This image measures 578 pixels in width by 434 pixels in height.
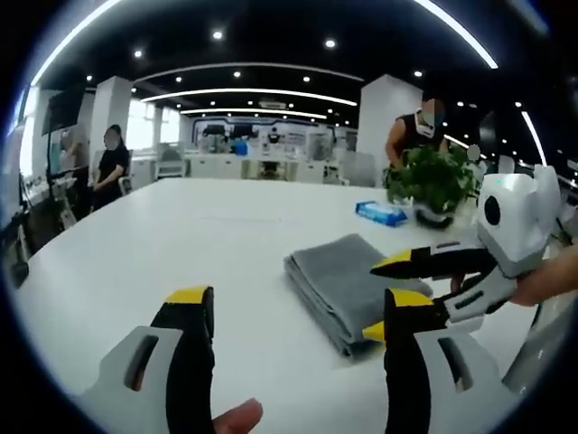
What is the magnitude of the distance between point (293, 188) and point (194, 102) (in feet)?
18.712

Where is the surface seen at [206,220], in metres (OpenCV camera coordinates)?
(-0.249, 0.027, 0.486)

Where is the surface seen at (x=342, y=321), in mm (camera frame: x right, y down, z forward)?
(50, 121, 181)

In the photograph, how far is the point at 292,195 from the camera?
81.4 cm

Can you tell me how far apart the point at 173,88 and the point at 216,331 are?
5.514 metres

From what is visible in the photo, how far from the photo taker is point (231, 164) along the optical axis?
2.453 m

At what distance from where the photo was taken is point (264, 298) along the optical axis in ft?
0.805

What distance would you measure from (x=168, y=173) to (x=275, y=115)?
3.900 metres

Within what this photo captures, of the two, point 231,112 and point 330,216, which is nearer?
point 330,216

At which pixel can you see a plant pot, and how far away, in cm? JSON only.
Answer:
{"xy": [435, 217], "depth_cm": 52.8}

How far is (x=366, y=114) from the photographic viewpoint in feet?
11.658

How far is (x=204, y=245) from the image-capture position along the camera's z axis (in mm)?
360

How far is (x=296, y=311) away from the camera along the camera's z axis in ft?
0.747

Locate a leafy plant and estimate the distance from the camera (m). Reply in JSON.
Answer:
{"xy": [433, 176], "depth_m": 0.510}

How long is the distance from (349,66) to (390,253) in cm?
397.6

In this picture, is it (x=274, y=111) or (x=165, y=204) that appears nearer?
(x=165, y=204)

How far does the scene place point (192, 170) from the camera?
2.305 metres

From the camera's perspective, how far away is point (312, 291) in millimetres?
234

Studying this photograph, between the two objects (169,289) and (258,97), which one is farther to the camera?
(258,97)
